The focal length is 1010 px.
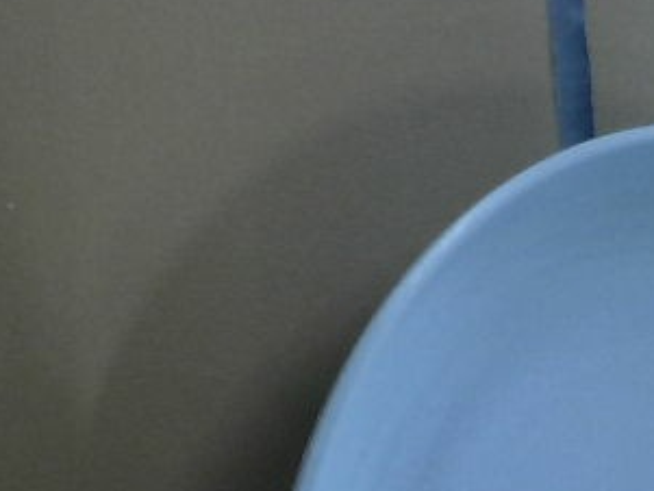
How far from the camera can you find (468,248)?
19.9 cm

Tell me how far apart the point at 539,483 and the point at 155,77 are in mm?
112

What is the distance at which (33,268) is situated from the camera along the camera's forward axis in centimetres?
18.4

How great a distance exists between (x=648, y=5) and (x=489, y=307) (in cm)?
9.2

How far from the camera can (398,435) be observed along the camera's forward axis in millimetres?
195

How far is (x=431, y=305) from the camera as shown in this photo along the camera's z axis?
7.74 inches

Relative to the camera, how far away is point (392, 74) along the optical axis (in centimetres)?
21.8

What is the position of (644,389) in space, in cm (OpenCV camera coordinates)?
(6.6, 3.0, 22.6)

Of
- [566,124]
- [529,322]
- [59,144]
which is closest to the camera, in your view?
[59,144]

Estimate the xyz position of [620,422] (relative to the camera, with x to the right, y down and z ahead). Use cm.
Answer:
(6.0, 3.6, 22.3)

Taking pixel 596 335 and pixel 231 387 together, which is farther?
pixel 596 335

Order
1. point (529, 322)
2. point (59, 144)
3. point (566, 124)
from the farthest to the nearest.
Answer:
point (566, 124) → point (529, 322) → point (59, 144)

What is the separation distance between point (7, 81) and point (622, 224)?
0.128 meters

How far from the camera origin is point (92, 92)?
191 mm

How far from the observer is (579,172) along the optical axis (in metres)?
0.205

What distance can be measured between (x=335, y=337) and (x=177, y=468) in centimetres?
4.1

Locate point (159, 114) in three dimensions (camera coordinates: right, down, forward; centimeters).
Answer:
(-3.3, -2.6, 19.6)

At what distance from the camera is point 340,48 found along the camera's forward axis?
21.3 cm

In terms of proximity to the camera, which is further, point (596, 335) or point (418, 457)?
point (596, 335)

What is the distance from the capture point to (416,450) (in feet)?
0.650

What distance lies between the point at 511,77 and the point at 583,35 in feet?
0.074

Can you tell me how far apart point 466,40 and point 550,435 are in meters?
0.085

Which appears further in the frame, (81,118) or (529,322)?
(529,322)
